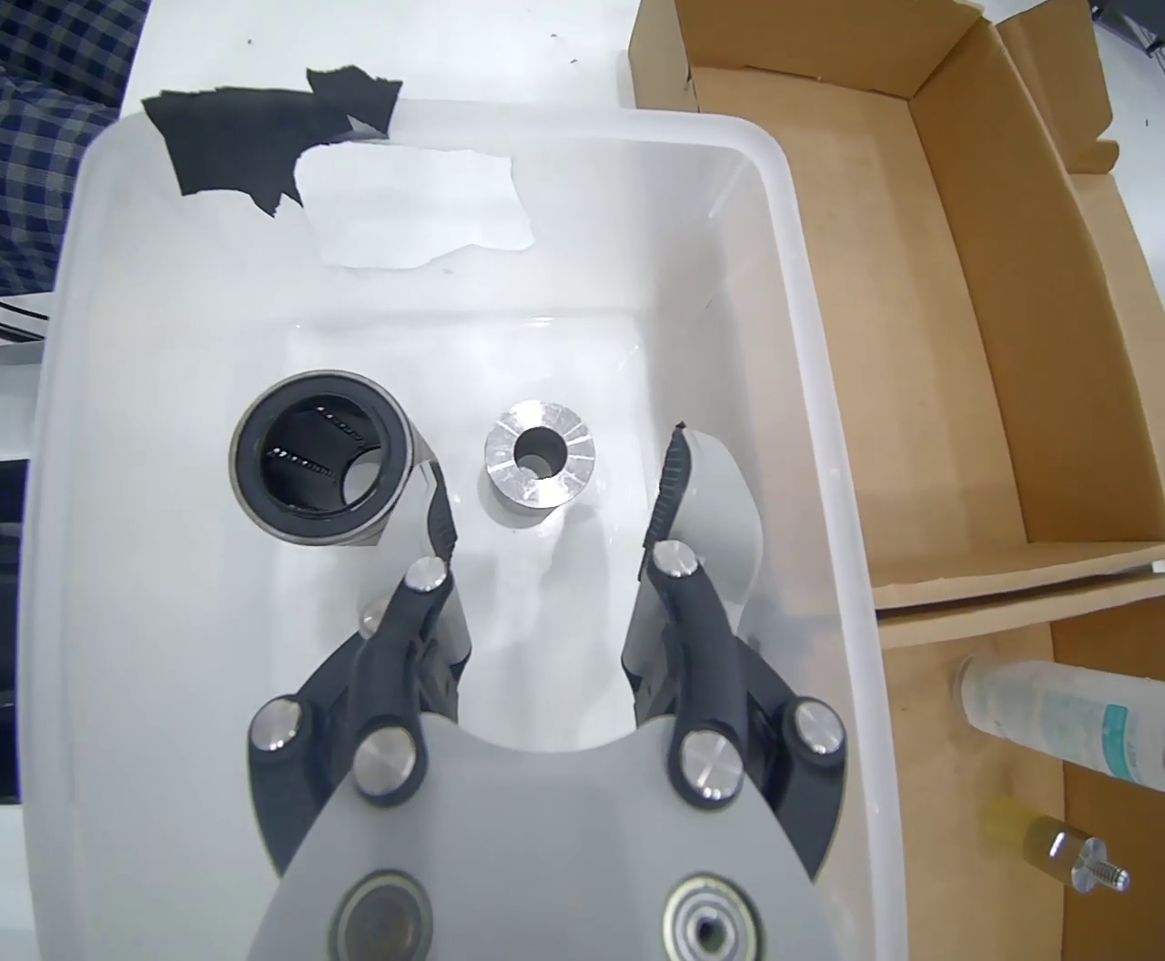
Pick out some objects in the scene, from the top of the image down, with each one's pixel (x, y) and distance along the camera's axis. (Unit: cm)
1. black tape: [251, 142], 11.5 cm
2. white paper piece: [367, 205], 14.0 cm
3. translucent plastic bin: [664, 279], 19.2 cm
4. silver metal cylinder: [540, 455], 16.0 cm
5. silver metal cylinder: [319, 457], 15.7 cm

